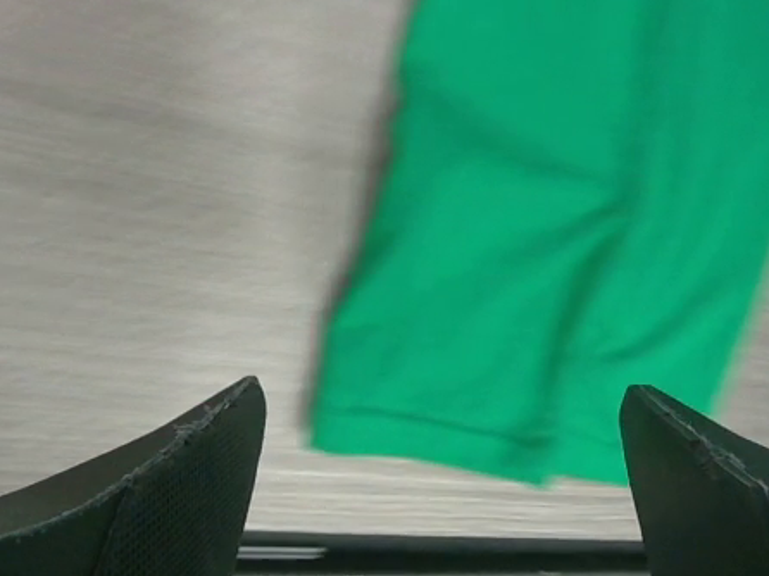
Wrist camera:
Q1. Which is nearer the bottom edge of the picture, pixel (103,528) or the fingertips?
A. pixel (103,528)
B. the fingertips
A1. A

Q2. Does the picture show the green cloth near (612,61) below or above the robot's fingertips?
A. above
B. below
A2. A

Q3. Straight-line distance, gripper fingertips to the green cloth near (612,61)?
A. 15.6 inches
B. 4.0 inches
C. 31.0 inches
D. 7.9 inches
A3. D

